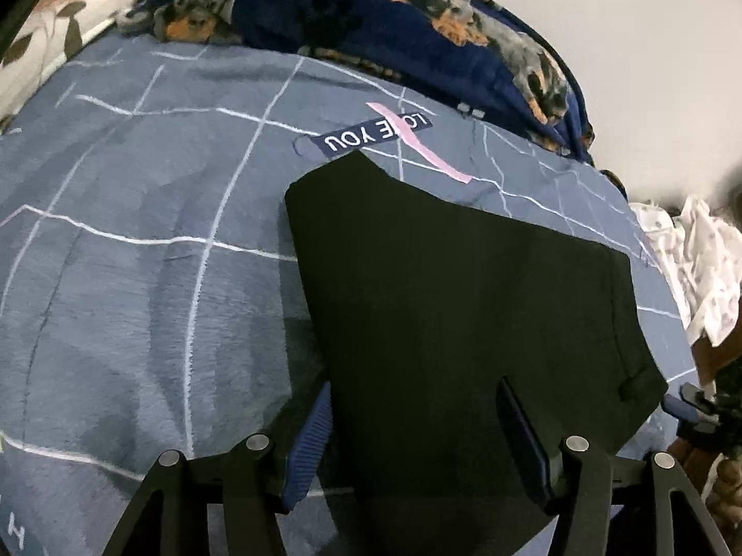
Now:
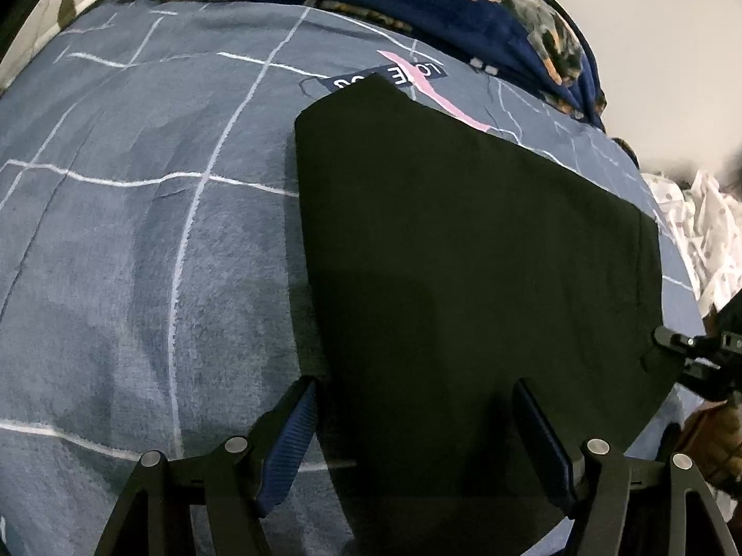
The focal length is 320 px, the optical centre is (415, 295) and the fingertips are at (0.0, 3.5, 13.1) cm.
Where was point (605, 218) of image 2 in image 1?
[583, 260]
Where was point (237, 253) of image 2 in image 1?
[239, 315]
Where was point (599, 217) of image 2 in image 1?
[576, 259]
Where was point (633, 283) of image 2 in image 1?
[609, 317]
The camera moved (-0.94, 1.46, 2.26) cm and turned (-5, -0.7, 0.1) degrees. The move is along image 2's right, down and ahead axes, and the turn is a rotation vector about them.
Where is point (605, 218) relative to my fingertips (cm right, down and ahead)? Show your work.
In image 1: (583, 260)
Lens distortion: too large to triangulate
Estimated depth ≈ 20.7 cm
Right of the camera ≈ 14.5 cm
Down from the camera ≈ -5.9 cm
Offset = (right, down, depth) − fingertips = (14.5, -5.9, 20.7) − (0.0, 3.5, 13.1) = (14.5, -9.4, 7.6) cm
Between the fingers? no
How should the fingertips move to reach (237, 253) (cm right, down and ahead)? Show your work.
In image 1: (239, 315)
Lens distortion: too large to triangulate
Estimated depth ≈ 11.4 cm
Right of the camera ≈ -7.2 cm
Down from the camera ≈ -1.7 cm
Offset = (right, down, depth) − fingertips = (-7.2, -1.7, 11.4) − (0.0, 3.5, 13.1) = (-7.2, -5.2, -1.7) cm
Between the fingers? no
